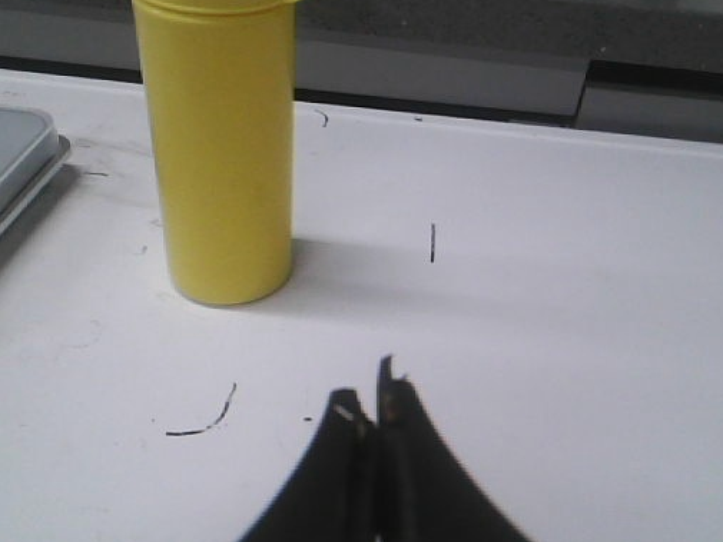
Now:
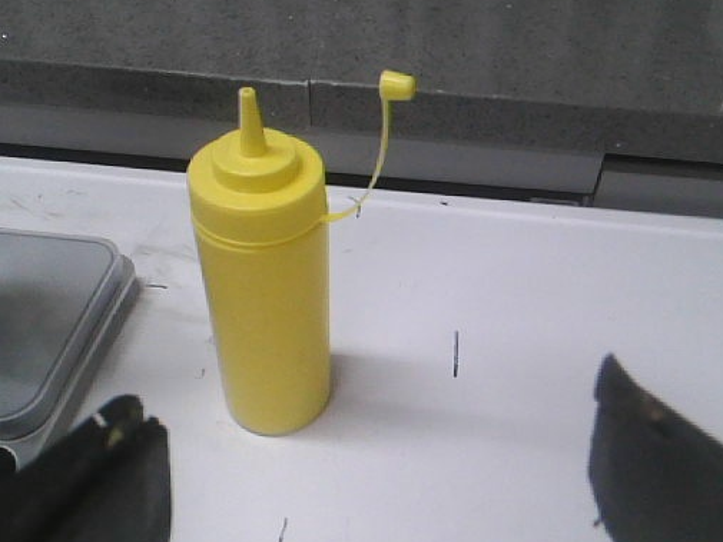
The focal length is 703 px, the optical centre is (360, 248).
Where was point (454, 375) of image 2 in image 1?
[431, 261]
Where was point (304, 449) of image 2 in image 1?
[258, 321]
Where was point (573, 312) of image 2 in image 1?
[558, 212]
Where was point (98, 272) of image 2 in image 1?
[27, 135]
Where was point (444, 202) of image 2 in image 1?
[417, 118]
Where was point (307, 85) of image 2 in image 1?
out of view
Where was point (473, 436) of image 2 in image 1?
[451, 315]
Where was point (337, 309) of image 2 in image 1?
[300, 202]
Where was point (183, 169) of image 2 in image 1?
[136, 81]
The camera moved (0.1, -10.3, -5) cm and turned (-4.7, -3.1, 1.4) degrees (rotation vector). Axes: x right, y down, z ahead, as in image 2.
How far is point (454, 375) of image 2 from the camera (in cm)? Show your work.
Same point in image 1: (431, 261)
Lens distortion: small
Corrected for the turn = (431, 261) rotated by (4.7, 3.1, -1.4) degrees = (469, 201)
Parallax in y = 201 − 375 = -174 px
Pixels from centre = 201 − 248 = -47 px
Depth = (focal length × move down − pixels from centre × move ahead) ÷ parallax = (703 × (-10.3) − (-47) × (-5)) ÷ (-174) = (-7240.9 − 235) ÷ (-174) = -7475.9 ÷ (-174) = 43.0 cm
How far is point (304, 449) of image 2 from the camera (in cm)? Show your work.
Same point in image 1: (258, 321)
Lens distortion: small
Corrected for the turn = (258, 321) rotated by (4.7, 3.1, -1.4) degrees = (298, 265)
Parallax in y = 265 − 449 = -184 px
Pixels from centre = 265 − 248 = 17 px
Depth = (focal length × move down − pixels from centre × move ahead) ÷ parallax = (703 × (-10.3) − 17 × (-5)) ÷ (-184) = (-7240.9 − (-85)) ÷ (-184) = -7155.9 ÷ (-184) = 38.9 cm
